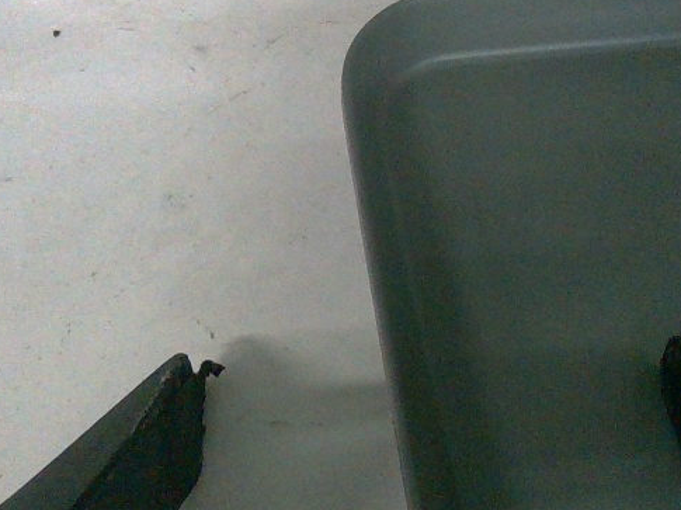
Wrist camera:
From the current fingertip position, the tray is reached by moving 4.2 cm to the right, 1.9 cm up and 5.3 cm forward.
